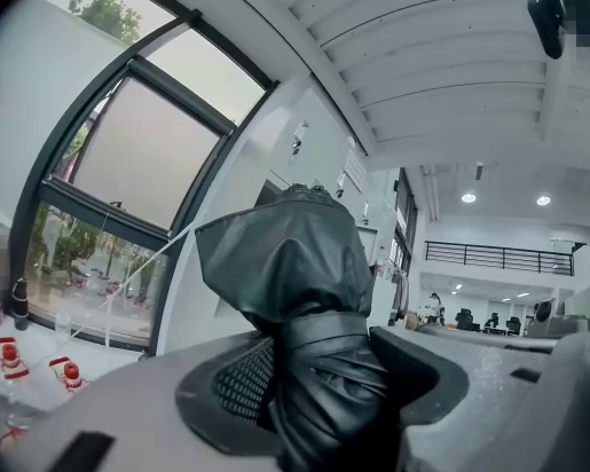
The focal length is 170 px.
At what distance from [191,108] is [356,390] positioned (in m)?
1.41

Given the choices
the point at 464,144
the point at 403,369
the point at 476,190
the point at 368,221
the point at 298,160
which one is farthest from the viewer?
the point at 476,190

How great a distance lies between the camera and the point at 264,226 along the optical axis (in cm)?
9.0

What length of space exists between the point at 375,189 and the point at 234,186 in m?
0.89

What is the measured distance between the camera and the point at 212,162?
3.450 feet

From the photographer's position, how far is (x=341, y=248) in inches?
3.56

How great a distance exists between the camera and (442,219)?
17.047ft

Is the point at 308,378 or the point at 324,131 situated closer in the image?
the point at 308,378

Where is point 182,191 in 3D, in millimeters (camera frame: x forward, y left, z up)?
(1012, 713, 280)

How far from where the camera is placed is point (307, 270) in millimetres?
81

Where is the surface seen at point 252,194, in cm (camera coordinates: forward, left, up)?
(48.9, 12.2, 11.9)

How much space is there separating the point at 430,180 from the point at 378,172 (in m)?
3.74

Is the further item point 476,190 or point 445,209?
point 445,209

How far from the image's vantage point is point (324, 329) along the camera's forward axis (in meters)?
0.07

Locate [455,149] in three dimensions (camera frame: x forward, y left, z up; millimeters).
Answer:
(1205, -1571, 915)

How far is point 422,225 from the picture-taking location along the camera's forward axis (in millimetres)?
5218

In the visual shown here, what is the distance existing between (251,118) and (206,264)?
141.8 cm

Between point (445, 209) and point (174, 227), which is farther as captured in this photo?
point (445, 209)

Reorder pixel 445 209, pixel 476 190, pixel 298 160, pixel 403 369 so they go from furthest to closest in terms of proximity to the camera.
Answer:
1. pixel 445 209
2. pixel 476 190
3. pixel 298 160
4. pixel 403 369

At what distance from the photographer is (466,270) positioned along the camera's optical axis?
4.21 meters

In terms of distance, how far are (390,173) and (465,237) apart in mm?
5051

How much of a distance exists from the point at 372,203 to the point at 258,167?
81.2 centimetres

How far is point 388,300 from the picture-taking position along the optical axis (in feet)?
4.20
